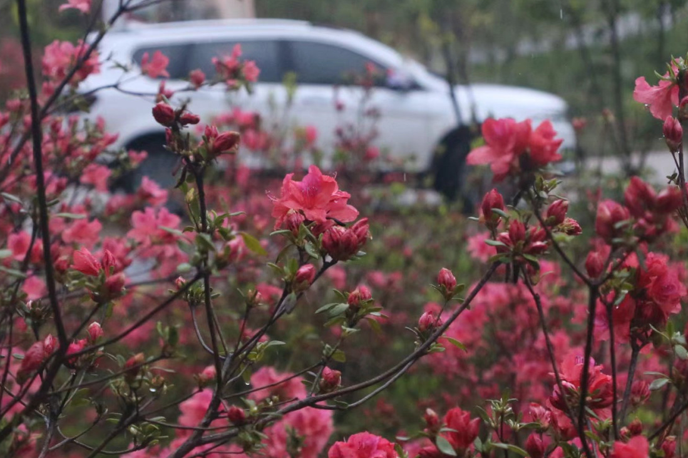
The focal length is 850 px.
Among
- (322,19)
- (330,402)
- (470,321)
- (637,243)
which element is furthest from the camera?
(322,19)

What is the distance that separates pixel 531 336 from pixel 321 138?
15.1ft

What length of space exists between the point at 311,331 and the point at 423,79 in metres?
5.22

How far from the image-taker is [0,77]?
790 centimetres

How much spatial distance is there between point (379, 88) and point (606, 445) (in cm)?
626

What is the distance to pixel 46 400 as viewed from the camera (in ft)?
3.61

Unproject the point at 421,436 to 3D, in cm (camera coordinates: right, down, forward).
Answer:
(10, 27, 112)

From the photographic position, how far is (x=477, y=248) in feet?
7.98

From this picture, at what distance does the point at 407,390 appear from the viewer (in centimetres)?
378

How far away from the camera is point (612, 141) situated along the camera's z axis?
387 centimetres

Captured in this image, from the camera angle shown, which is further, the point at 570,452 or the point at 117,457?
the point at 117,457

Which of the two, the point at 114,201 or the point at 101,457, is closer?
the point at 114,201

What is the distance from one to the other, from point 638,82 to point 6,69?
342 inches

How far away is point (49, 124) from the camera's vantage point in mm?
2170

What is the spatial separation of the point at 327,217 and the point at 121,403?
1.28 ft

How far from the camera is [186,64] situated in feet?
23.7

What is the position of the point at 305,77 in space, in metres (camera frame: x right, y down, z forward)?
(-0.33, -1.33, 7.35)

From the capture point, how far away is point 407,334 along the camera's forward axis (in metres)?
4.18

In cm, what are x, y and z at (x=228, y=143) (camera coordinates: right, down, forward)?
(-14, -11, 105)

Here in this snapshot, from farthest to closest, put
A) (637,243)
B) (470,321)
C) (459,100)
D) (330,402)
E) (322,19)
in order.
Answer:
(322,19) → (459,100) → (470,321) → (330,402) → (637,243)

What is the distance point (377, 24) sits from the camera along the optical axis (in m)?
19.7

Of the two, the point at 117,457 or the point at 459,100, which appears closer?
the point at 117,457

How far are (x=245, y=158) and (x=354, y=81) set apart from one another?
4.21 feet
